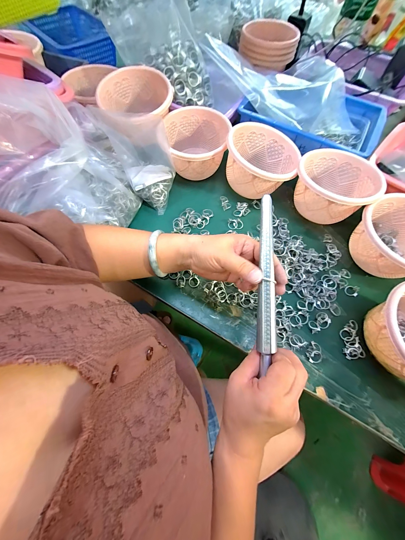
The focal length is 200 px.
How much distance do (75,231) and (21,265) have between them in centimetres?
9.4

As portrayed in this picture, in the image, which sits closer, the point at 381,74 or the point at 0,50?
the point at 0,50

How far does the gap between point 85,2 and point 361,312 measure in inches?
52.79

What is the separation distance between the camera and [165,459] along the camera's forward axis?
0.522 ft

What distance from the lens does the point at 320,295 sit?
0.354 metres

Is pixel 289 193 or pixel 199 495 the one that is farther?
pixel 289 193

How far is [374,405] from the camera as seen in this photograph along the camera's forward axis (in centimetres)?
29.7

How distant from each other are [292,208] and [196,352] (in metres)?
0.770

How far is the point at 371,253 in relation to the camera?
341mm

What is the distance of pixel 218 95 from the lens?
0.557 meters

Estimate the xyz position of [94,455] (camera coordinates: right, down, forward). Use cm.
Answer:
(-7.0, 12.1, 13.2)

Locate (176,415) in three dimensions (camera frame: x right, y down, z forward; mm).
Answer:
(-24, 133, 186)

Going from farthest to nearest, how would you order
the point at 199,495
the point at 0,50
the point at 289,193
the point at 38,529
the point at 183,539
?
the point at 289,193 → the point at 0,50 → the point at 199,495 → the point at 183,539 → the point at 38,529

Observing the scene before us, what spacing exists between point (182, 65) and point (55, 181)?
0.363m

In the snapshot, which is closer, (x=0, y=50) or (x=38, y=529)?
(x=38, y=529)

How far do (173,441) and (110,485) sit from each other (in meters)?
0.054

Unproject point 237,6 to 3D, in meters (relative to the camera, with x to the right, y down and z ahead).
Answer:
(0.100, -0.755, 0.583)

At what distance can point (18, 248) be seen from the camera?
19.9 cm

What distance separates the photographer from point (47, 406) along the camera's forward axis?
0.132 metres

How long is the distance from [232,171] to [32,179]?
341mm

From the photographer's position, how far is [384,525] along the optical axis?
76.7cm

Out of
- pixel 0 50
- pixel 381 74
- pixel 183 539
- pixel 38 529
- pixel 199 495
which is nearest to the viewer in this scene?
pixel 38 529

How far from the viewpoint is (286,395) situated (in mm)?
204
